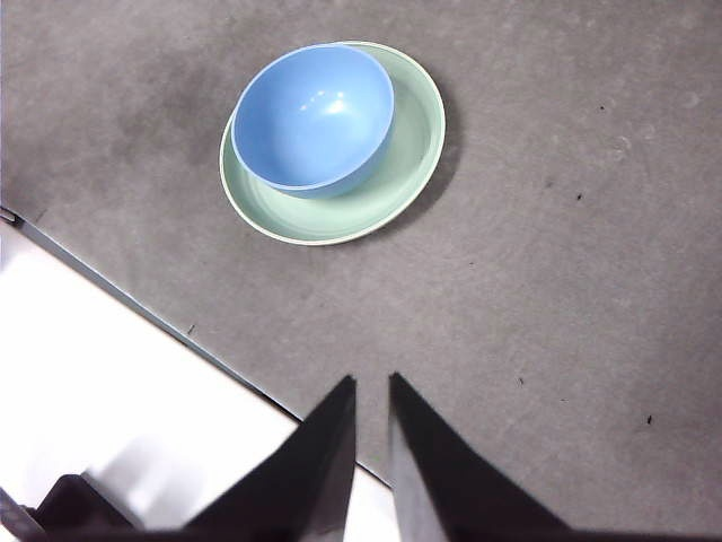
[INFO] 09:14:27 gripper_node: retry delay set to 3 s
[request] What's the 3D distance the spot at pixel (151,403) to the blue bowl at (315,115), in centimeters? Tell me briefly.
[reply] Around 27.9 centimeters, point to point.
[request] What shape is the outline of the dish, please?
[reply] Round
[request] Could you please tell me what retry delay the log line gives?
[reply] 3 s
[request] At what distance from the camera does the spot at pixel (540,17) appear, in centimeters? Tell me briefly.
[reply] Somewhere near 45.4 centimeters.
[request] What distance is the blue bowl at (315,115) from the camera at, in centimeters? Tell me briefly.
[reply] Close to 45.3 centimeters.
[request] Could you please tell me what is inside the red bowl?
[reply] The bowl is actually blue rather than red, and it looks empty.
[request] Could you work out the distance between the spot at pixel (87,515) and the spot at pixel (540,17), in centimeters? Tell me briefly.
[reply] Close to 54.8 centimeters.
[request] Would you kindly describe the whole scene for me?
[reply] A blue bowl sits tilted on a pale green dish, on a grey surface with a few small dark specks. A bright white area fills the lower left, bordered by a diagonal edge. Two blurry dark gripper fingers reach in from the bottom.
